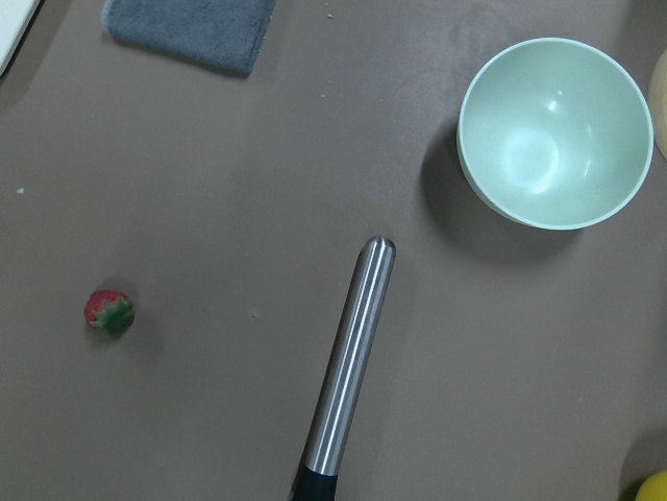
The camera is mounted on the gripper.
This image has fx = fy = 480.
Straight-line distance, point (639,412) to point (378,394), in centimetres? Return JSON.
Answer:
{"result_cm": 19.8}
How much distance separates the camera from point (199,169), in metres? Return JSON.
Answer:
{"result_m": 0.375}
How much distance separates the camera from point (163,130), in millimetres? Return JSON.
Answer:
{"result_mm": 378}
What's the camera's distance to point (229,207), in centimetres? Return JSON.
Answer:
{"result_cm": 37.3}
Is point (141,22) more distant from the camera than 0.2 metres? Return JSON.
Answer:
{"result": true}
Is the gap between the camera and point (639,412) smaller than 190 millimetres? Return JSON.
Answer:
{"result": false}
